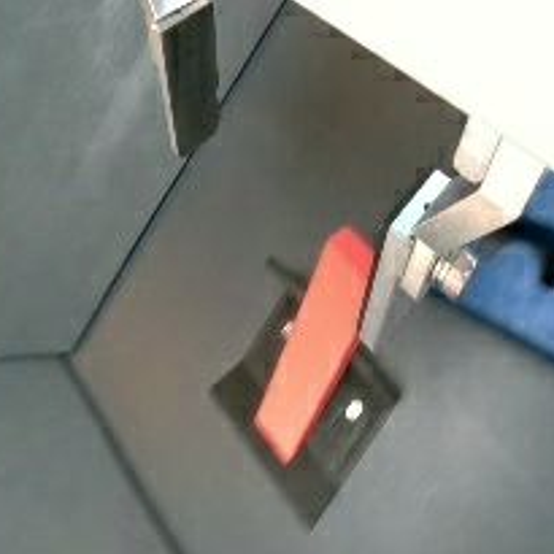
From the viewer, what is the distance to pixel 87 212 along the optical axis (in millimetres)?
423

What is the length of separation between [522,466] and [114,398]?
375 mm

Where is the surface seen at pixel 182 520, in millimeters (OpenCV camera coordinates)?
(-91, 177, 396)

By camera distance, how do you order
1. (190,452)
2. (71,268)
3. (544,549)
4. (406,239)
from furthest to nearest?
(71,268) → (190,452) → (544,549) → (406,239)

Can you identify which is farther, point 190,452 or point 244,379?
point 190,452

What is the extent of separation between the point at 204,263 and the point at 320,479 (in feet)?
0.622

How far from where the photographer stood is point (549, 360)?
31.8cm

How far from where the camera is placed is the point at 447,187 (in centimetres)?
11.4

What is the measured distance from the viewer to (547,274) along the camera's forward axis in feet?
1.028

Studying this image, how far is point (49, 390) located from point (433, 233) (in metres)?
0.449

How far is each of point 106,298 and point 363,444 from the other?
293 millimetres

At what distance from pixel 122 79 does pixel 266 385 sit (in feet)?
0.839

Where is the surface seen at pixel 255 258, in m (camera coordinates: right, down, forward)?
(-0.021, -0.013, 0.404)

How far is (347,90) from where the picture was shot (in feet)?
1.292

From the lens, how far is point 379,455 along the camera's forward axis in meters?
0.348

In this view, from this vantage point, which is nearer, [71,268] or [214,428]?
[214,428]

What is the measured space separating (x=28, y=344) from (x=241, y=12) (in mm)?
345

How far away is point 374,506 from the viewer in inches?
13.54

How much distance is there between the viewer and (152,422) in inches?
16.50

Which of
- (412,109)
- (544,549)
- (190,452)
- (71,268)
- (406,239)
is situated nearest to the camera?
(406,239)

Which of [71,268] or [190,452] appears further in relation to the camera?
[71,268]

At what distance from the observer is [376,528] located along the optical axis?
1.120 feet

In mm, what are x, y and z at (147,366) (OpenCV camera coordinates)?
(-134, 69, 429)
